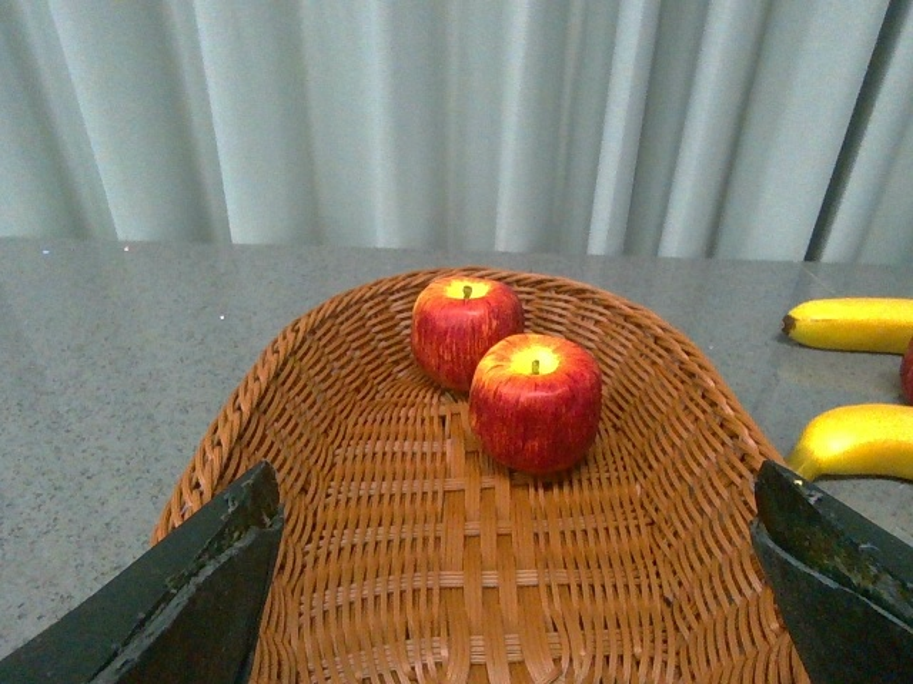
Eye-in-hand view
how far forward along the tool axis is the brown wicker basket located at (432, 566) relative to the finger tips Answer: 0.096 m
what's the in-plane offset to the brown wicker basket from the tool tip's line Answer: left: 0.019 m, down: 0.144 m
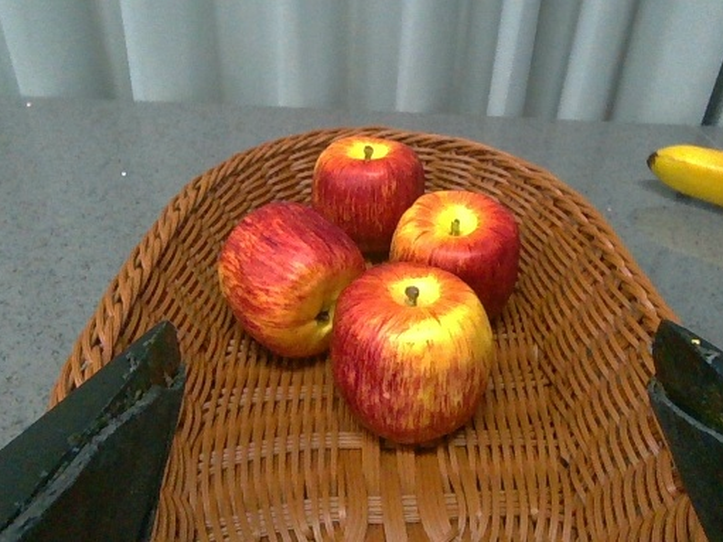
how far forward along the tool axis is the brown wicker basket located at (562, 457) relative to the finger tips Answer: 0.078 m
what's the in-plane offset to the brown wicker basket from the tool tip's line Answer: right: 0.080 m, down: 0.143 m
